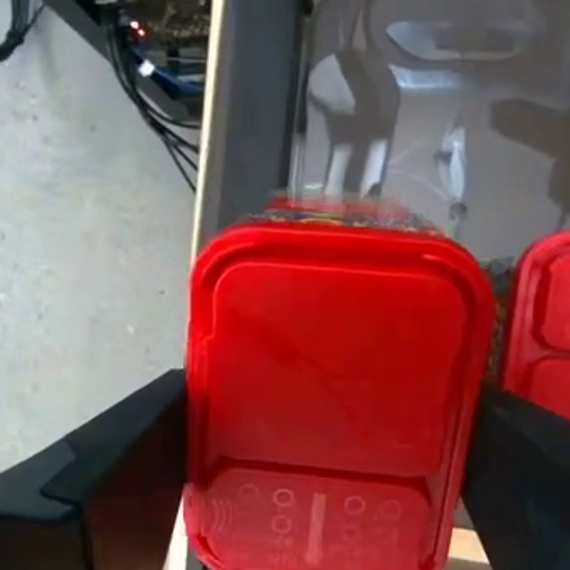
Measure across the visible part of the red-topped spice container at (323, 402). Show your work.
Actual size ~ 4.7 cm
Edges: (187, 379), (474, 408)
Size in pixels = sqrt((474 - 187)**2 + (408 - 379)**2) = 288 px
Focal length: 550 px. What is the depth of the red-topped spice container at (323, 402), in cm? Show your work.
Distance from the camera = focal length * actual size / size in pixels = 550 * 4.7 / 288 = 9.0 cm
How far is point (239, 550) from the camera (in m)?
0.098
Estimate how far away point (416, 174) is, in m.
0.201
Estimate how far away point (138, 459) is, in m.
0.073
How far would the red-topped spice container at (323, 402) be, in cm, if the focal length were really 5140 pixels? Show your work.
Distance from the camera = focal length * actual size / size in pixels = 5140 * 4.7 / 288 = 83.9 cm
